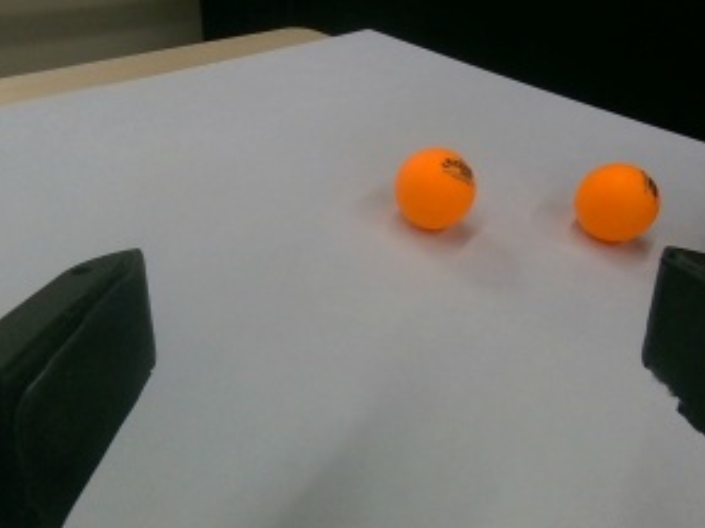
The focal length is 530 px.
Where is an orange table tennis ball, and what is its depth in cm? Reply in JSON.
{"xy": [433, 176], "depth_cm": 24.6}
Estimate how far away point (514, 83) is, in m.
0.473
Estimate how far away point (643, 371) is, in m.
0.207
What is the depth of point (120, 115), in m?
0.334
